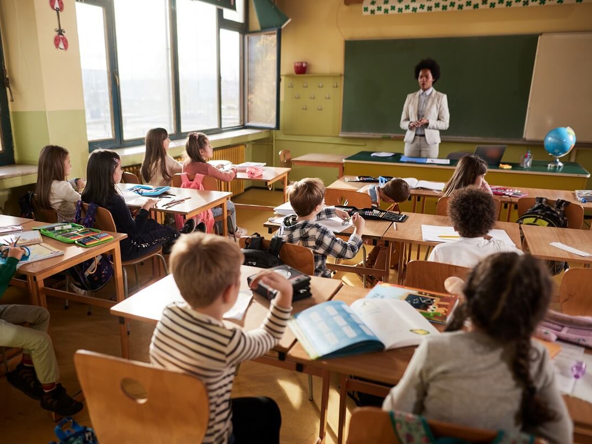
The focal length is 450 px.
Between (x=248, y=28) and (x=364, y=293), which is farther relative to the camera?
(x=248, y=28)

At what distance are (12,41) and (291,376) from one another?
3.29 m

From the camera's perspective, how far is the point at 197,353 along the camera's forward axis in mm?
1112

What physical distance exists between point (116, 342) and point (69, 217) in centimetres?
97

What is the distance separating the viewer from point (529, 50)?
18.1 ft

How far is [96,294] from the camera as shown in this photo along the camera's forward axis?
3.24 metres

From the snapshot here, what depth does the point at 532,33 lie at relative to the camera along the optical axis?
549 centimetres

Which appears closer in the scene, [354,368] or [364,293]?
[354,368]

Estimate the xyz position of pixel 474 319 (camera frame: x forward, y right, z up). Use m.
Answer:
(0.96, 0.38, -0.21)

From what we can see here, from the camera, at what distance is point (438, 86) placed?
598 centimetres

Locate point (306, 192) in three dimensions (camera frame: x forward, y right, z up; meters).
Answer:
(2.26, 0.05, 0.15)

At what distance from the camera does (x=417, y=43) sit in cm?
592

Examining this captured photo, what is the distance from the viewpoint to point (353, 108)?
6.43 m

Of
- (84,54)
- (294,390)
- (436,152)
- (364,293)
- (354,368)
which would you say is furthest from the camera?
(436,152)

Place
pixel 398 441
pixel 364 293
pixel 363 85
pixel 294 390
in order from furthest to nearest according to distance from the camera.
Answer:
pixel 363 85 > pixel 294 390 > pixel 364 293 > pixel 398 441

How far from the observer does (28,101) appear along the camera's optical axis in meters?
3.54

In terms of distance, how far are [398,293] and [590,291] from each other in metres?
0.82

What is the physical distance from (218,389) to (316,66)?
6.04 meters

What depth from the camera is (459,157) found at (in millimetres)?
5043

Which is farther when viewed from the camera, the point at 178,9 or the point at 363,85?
the point at 363,85

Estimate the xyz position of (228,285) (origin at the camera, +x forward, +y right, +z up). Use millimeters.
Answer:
(1162, -176, -165)

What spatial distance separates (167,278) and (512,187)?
3360 mm

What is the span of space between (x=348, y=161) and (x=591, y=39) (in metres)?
3.30
